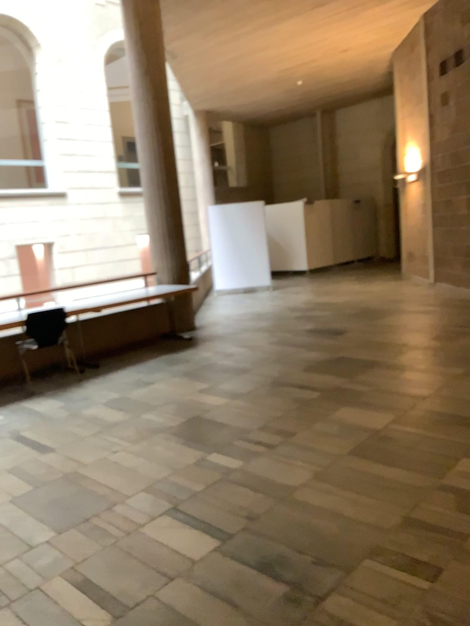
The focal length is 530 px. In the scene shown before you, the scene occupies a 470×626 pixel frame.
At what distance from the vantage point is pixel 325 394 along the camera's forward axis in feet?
14.5

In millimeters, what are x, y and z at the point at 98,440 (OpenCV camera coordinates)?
(-1013, 948, 3881)

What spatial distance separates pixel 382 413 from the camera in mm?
3904

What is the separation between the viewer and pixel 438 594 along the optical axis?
205 centimetres

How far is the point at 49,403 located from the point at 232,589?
319cm

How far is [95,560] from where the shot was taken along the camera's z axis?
245cm

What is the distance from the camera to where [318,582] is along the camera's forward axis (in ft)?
7.09

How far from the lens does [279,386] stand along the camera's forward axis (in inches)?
186

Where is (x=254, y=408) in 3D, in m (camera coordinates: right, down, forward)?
(0.15, 0.78, 4.26)

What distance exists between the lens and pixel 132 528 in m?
2.68

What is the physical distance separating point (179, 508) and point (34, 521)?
0.79m

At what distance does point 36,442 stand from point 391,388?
2.83 metres

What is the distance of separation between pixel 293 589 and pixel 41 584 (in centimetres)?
111

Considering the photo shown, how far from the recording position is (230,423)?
400cm

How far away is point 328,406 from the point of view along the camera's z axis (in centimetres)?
416

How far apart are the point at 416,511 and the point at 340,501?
0.38m

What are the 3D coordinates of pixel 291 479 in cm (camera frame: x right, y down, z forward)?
(32, 97, 305)
